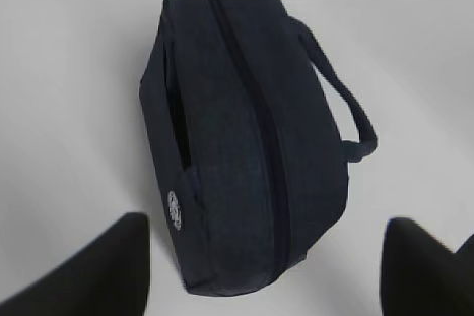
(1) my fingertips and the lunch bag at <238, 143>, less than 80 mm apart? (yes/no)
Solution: no
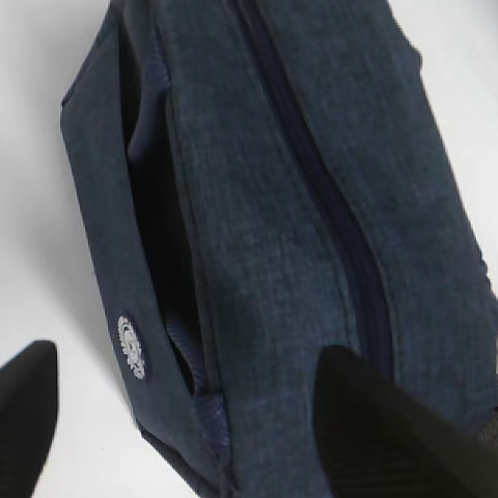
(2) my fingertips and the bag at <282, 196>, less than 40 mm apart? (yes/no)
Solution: no
